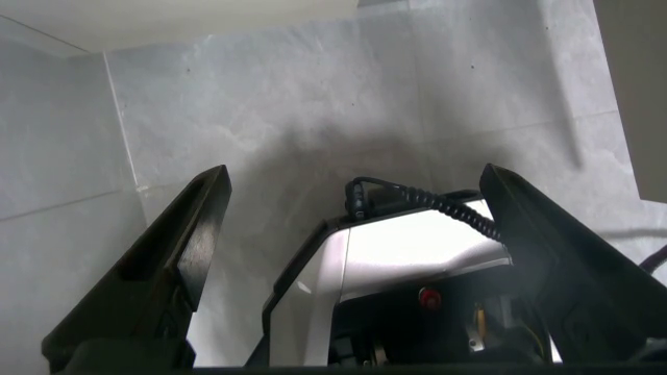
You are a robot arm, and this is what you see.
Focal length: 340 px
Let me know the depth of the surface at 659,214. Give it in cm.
Close to 72.6 cm.
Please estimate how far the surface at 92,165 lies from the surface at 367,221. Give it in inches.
About 17.1 in.
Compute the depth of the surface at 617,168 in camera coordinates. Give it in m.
0.700 m from the camera.
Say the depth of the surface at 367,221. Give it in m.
Its depth is about 0.449 m.
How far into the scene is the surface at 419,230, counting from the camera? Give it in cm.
Around 45.3 cm.
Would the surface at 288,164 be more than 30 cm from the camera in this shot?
yes
